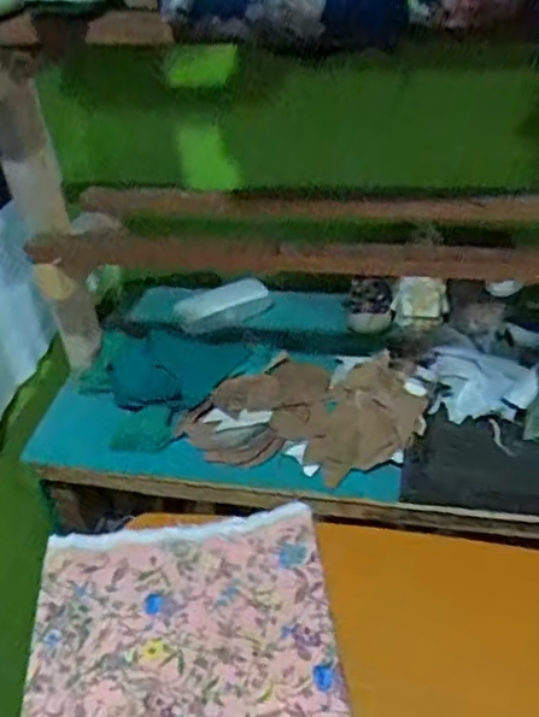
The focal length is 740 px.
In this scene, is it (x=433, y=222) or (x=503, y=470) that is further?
(x=433, y=222)

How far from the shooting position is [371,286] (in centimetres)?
110.8

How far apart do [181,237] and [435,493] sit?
55.9 centimetres

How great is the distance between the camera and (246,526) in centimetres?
72.3

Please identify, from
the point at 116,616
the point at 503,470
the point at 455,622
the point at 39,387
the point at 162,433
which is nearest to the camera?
the point at 116,616

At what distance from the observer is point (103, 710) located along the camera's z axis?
0.576m

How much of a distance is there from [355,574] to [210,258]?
59.5 centimetres

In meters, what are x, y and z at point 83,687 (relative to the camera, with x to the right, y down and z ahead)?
(-0.157, 0.278, 0.595)

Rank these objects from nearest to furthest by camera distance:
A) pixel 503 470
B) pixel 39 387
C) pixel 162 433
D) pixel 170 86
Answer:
pixel 503 470, pixel 162 433, pixel 170 86, pixel 39 387

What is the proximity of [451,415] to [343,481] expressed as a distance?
165 mm

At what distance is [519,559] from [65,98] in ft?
2.811

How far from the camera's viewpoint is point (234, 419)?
97.2 cm

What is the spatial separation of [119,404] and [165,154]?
1.504ft

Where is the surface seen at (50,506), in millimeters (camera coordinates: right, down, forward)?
(-329, 222, 1086)

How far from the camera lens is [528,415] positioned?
92.5 centimetres

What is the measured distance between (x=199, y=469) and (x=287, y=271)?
1.177ft

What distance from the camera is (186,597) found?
667 mm

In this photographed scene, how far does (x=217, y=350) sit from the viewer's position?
1105mm

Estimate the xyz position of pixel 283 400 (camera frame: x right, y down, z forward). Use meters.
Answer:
(0.020, 0.059, 1.019)

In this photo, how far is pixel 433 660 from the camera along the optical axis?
0.782m

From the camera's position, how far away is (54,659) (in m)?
0.613

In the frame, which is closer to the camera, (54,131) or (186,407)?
(186,407)

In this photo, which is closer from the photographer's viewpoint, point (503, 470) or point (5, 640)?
point (503, 470)
